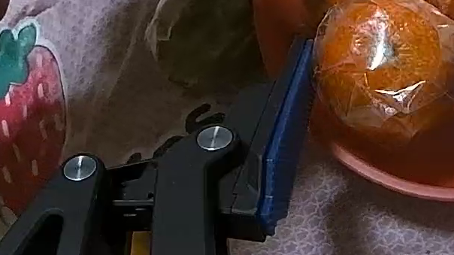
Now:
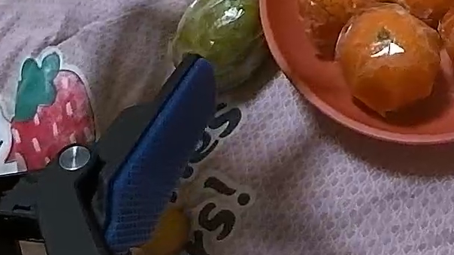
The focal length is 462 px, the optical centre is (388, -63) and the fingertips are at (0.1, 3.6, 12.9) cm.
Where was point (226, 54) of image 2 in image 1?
[209, 44]
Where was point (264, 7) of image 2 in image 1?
out of view
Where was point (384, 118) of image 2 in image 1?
[399, 150]
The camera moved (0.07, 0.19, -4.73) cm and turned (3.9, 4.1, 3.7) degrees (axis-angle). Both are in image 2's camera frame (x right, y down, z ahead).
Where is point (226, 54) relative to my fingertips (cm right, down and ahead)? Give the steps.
Match in image 1: (209, 44)
Lens distortion: significant, but it mostly cancels in the depth
Without the rotation = (209, 44) rotated by (-3.9, -4.1, -3.7) degrees = (175, 95)
Parallax in x = 175 - 226 = -51 px
Pixels from centre = 175 - 388 = -213 px
Depth = (focal length * move right - pixels from centre * move ahead) / parallax = (462 * 0.07 - (-213) * (-4.73)) / (-51) = (32.34 - 1007.49) / (-51) = -975.15 / (-51) = 19.1 cm
Right of the camera: about -7.2 cm
Down from the camera: about 5.2 cm
Offset = (right, down, depth) - fingertips = (-7.2, 5.2, 19.1) - (0.1, 3.6, 12.9) = (-7.3, 1.6, 6.2) cm
Between the fingers? no
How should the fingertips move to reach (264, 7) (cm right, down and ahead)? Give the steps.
Match in image 1: out of view, so can't triangulate
Depth by eye: about 20.2 cm
Right of the camera: about -5.6 cm
Down from the camera: about 3.2 cm
Offset = (right, down, depth) - fingertips = (-5.6, 3.2, 20.2) - (0.1, 3.6, 12.9) = (-5.7, -0.4, 7.3) cm
Between the fingers? no
